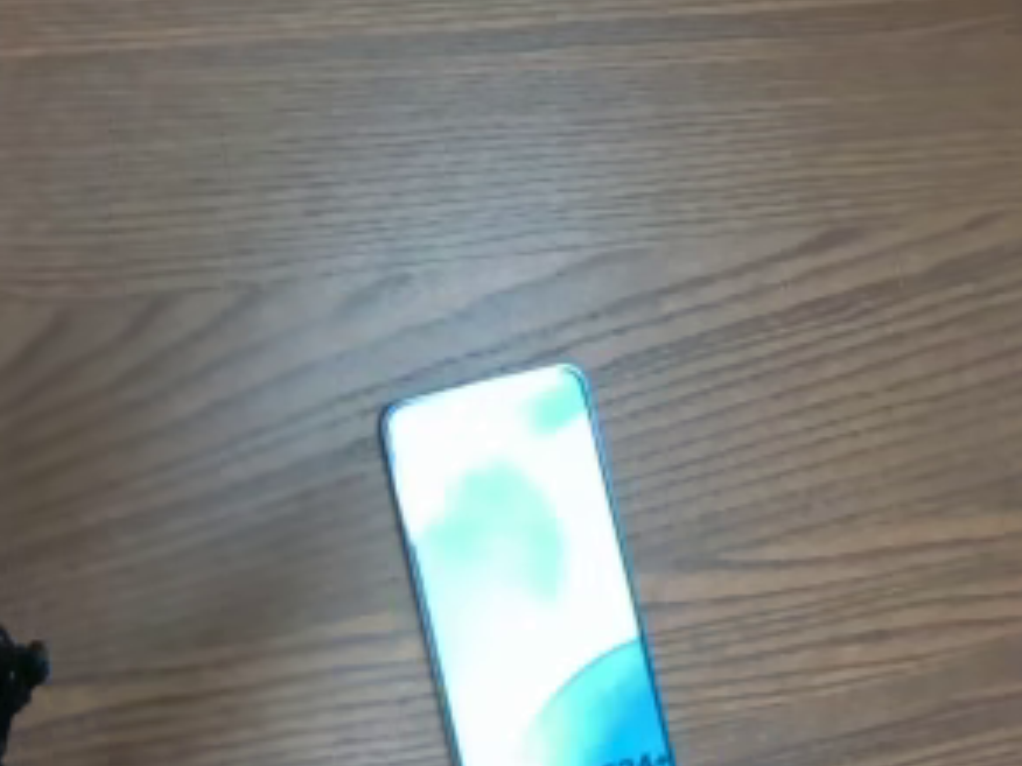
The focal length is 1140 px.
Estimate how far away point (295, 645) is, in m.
0.387
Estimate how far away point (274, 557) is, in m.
0.390
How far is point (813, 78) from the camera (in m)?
0.474
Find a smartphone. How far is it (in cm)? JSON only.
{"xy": [551, 708], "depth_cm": 39.6}
